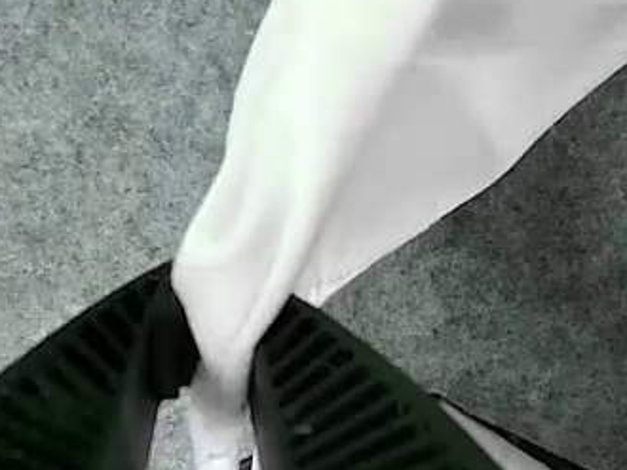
### Work out how far the surface at (223, 299) is from the camera's viewpoint. [centimeters] Return JSON.
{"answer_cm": 12.1}

### Work out how far the surface at (48, 417) is from the camera's viewpoint. [centimeters] Return JSON.
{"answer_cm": 9.5}

### Work out how far the surface at (567, 341) is from the camera's viewpoint. [centimeters] Return JSON.
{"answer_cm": 23.4}

### Work out how far the surface at (151, 341) is from the camera's viewpoint. [centimeters] Return JSON.
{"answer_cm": 11.5}

### Work out how far the surface at (502, 305) is from the camera's viewpoint. [centimeters] Return JSON.
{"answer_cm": 23.2}

### Work out how far the surface at (234, 326) is from the camera's viewpoint. [centimeters] Return JSON.
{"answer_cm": 12.0}

